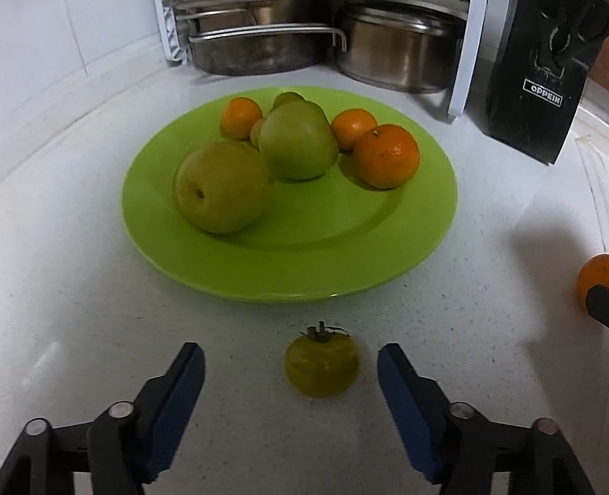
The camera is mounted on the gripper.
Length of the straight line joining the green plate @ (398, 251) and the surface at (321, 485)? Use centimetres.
The distance of the green plate @ (398, 251) from the surface at (321, 485) is about 11.2cm.

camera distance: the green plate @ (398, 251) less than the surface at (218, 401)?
no

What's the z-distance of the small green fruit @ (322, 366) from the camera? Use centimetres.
The estimated depth of the small green fruit @ (322, 366) from the camera is 11.0cm.

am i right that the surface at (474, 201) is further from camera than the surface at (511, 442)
yes

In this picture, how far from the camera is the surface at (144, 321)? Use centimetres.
Judging by eye, the surface at (144, 321) is 14.4cm from the camera.

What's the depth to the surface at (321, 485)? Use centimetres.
The camera's distance to the surface at (321, 485) comes out to 9.8cm.

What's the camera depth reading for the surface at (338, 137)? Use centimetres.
Judging by eye, the surface at (338, 137) is 20.9cm from the camera.

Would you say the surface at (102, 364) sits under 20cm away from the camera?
yes

